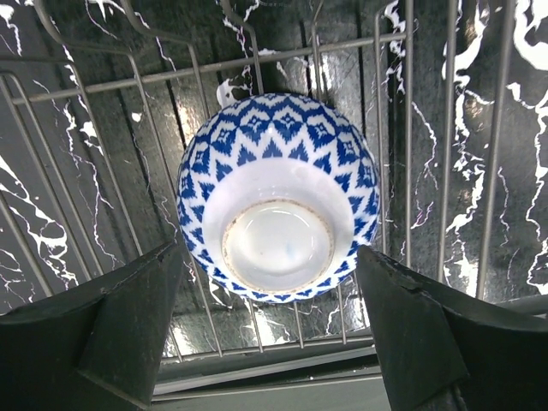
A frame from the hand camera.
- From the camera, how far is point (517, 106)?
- approx. 7.7 in
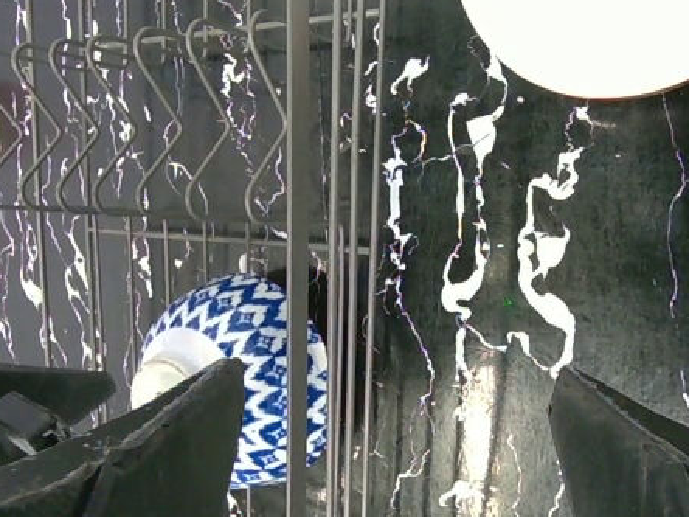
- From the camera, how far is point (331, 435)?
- approx. 12.0 in
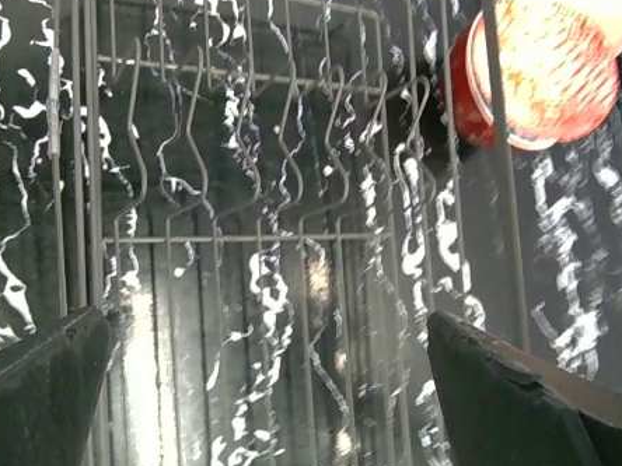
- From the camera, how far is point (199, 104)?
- approx. 14.6 in
